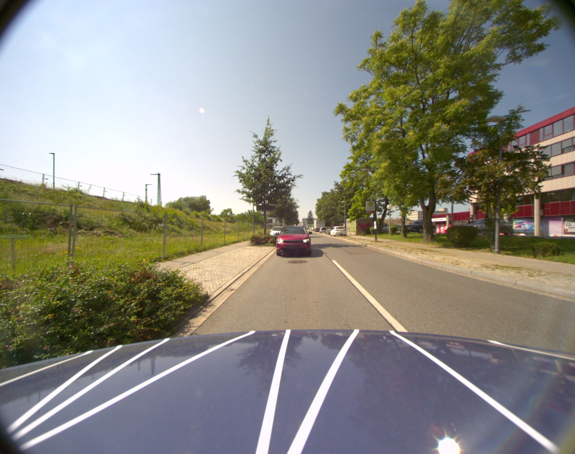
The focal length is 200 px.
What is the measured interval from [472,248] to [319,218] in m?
46.6

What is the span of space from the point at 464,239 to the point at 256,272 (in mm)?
11339

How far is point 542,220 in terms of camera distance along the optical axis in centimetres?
3389

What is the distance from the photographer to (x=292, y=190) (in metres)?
16.9

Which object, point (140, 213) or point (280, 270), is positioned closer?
point (280, 270)

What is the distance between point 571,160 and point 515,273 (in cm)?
4263

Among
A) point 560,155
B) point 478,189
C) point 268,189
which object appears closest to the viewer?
point 478,189

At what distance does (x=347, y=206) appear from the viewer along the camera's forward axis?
43140mm

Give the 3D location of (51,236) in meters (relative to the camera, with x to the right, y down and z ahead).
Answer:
(-13.91, 0.45, 11.83)

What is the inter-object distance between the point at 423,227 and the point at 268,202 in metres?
12.0

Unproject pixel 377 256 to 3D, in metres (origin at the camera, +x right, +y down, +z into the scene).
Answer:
(4.64, 1.40, 10.57)

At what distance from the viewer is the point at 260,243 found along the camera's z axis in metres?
16.8

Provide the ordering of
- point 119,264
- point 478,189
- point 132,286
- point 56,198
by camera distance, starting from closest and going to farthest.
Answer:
point 132,286, point 119,264, point 478,189, point 56,198

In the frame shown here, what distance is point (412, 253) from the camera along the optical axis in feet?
34.3

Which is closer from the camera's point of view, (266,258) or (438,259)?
(438,259)

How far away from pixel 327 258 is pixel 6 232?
16219 millimetres

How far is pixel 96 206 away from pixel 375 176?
1178 inches

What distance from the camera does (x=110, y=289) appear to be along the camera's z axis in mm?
3170

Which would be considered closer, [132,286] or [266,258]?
[132,286]

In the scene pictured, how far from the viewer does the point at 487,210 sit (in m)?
8.92

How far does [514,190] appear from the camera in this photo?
9.53 meters

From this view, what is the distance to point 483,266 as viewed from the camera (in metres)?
7.27

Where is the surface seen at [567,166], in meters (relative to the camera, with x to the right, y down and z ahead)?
(41.60, -9.35, 30.10)
